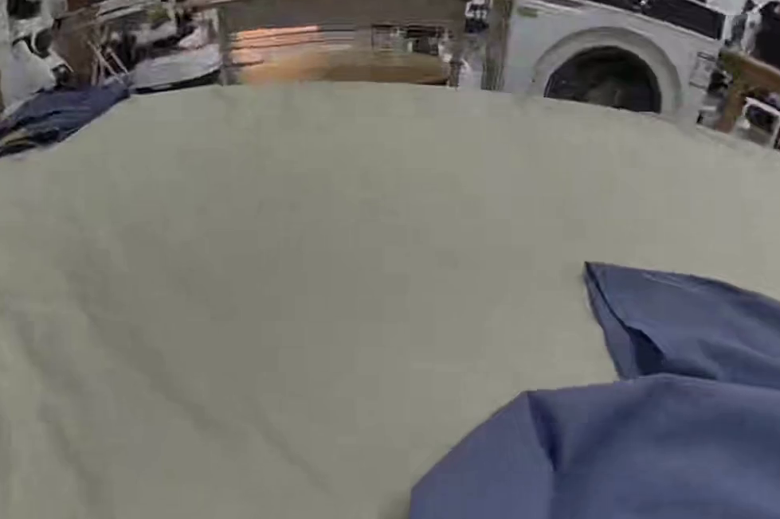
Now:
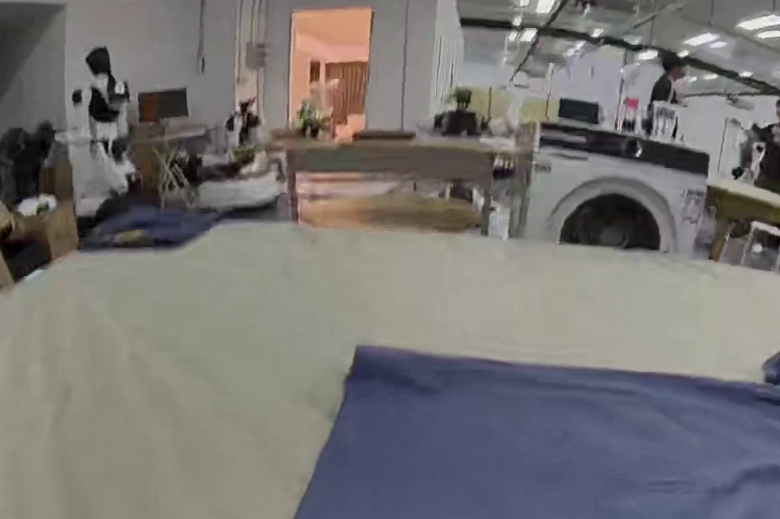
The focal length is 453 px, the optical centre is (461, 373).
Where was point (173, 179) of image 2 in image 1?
[106, 64]
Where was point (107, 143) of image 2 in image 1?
[30, 40]
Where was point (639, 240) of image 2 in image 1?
[632, 100]
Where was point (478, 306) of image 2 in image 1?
[452, 177]
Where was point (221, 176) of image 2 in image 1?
[159, 52]
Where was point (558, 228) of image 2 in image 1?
[543, 81]
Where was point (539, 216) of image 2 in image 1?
[521, 68]
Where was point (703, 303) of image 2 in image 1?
[739, 187]
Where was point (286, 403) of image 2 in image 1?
[144, 379]
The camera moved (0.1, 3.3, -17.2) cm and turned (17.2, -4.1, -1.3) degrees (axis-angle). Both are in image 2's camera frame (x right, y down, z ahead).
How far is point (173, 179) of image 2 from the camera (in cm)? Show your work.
Same point in image 1: (106, 64)
Lens distortion: too large to triangulate
Estimated depth ≈ 346.3 cm
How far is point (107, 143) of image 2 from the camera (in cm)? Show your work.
Same point in image 1: (30, 40)
Lens distortion: too large to triangulate
Estimated depth ≈ 243.3 cm
